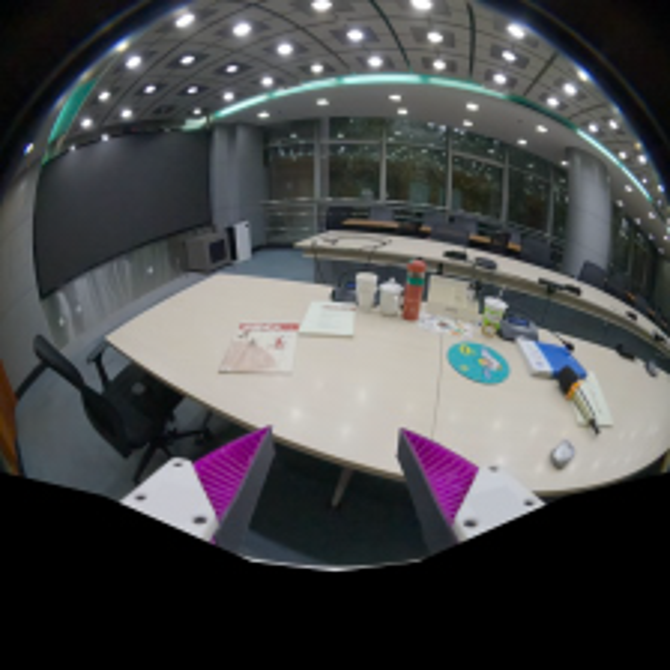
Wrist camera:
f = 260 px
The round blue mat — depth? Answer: 28.6 inches
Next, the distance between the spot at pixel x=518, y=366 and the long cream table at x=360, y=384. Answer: 21.6 inches
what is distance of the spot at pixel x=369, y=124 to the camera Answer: 156.1 inches
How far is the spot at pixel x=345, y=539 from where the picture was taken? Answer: 34.0 inches
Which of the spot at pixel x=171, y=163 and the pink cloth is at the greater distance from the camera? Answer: pink cloth not visible
